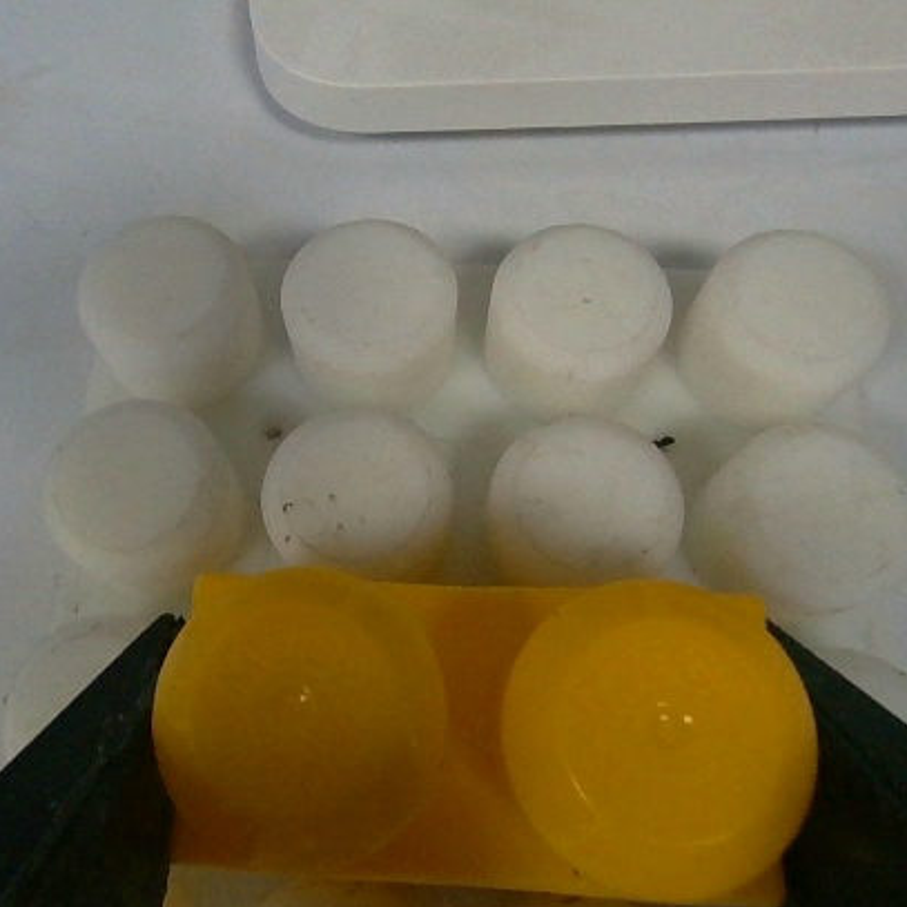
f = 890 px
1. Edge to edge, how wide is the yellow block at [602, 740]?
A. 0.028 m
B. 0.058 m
A
